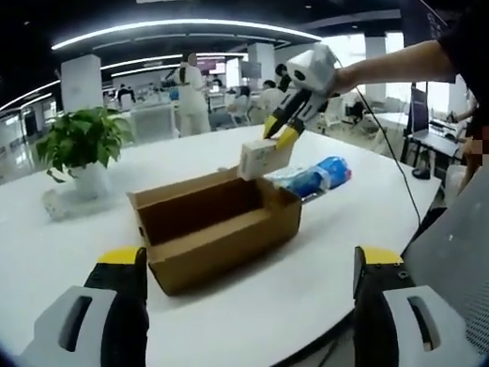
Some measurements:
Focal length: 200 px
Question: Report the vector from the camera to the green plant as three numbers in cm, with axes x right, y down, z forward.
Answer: -44.2, -6.2, 44.3

